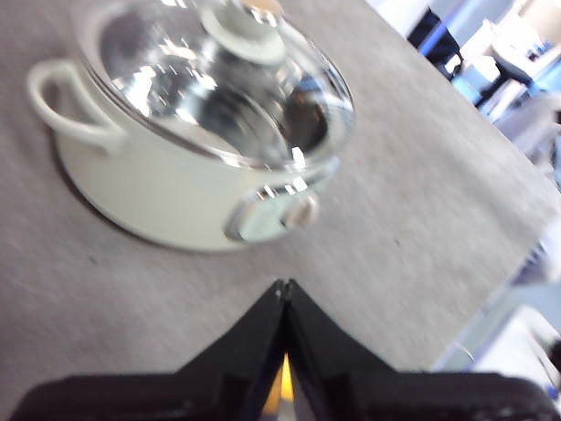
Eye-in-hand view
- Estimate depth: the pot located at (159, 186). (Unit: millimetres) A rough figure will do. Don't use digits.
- three hundred three millimetres
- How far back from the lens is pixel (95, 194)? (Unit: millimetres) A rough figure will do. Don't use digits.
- three hundred thirty-five millimetres
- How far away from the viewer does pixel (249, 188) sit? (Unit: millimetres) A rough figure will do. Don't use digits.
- three hundred eight millimetres
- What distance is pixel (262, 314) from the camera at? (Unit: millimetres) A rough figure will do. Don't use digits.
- one hundred four millimetres
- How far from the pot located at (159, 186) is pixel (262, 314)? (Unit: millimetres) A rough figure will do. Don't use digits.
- two hundred twenty millimetres
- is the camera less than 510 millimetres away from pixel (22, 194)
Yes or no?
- yes
